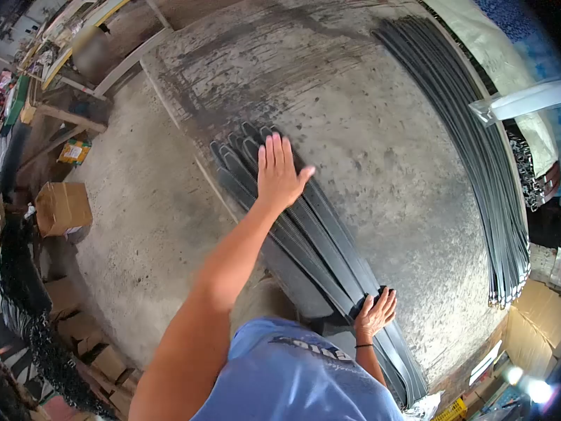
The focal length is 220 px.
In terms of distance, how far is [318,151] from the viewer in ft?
1.71

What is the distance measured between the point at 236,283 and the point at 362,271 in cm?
34.6

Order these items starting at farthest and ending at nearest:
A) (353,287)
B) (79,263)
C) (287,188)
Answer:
(79,263), (353,287), (287,188)

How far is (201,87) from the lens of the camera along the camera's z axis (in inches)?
19.07

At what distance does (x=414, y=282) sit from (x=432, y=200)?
0.26 meters

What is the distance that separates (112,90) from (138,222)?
1117 millimetres

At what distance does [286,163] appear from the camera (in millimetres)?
479

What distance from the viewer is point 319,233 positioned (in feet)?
1.67

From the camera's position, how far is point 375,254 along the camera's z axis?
54.3 centimetres

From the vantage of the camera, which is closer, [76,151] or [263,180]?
[263,180]

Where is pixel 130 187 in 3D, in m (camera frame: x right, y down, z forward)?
(-1.062, -0.174, 1.259)

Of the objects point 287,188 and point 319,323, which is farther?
point 319,323

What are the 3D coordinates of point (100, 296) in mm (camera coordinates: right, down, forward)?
(-1592, 773, 1302)

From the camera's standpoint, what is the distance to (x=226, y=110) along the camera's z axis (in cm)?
49.5

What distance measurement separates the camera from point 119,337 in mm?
1392

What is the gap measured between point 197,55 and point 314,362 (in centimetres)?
75.7

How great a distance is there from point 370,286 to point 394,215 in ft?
0.68

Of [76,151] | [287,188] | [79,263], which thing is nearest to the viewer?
[287,188]

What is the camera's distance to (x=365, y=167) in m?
0.53

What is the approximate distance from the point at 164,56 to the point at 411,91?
2.529 feet

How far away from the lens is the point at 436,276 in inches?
22.35

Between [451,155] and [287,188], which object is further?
[451,155]

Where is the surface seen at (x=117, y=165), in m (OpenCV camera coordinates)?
(-1.219, -0.349, 1.254)
